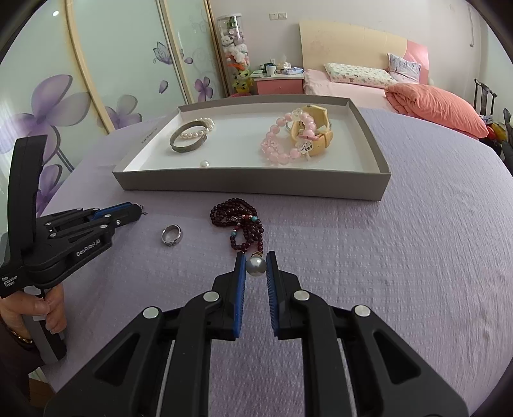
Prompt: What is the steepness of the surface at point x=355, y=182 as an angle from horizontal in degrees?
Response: 88 deg.

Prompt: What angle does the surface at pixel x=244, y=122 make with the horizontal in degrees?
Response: 2 deg.

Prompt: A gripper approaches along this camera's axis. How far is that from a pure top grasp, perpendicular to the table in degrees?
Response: 41 deg.

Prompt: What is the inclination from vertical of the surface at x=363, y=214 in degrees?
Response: 90 deg.

